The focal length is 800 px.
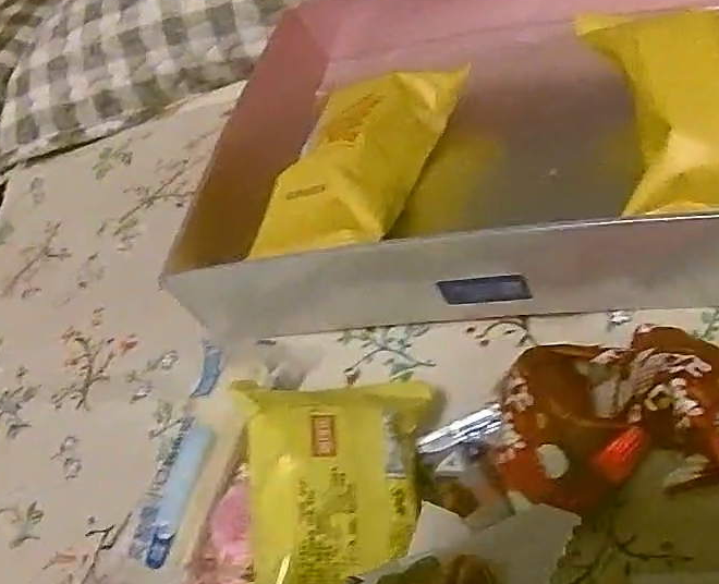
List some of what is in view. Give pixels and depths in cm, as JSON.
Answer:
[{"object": "yellow packet", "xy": [328, 511], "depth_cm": 22.1}, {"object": "red wrapper", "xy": [632, 425], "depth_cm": 21.5}]

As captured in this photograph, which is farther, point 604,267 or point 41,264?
point 41,264

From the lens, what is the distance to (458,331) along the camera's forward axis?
0.965ft

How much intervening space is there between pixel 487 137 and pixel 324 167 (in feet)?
0.279

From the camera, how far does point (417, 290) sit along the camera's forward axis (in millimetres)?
282

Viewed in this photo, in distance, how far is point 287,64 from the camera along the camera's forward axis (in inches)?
15.99

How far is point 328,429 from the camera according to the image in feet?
0.768

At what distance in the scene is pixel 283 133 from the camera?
0.395 metres

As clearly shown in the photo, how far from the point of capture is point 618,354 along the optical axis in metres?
0.235

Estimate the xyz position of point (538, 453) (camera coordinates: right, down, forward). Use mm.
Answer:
(51, 45, 222)

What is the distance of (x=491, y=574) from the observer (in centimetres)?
12.6

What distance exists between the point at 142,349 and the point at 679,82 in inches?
9.71

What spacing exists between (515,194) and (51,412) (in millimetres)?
227

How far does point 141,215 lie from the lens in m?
0.420

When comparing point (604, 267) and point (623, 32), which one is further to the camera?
point (623, 32)

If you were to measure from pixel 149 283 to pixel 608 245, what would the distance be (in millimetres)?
225

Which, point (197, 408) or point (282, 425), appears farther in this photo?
point (197, 408)

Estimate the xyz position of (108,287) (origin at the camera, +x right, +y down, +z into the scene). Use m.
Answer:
(-0.126, -0.007, 0.395)
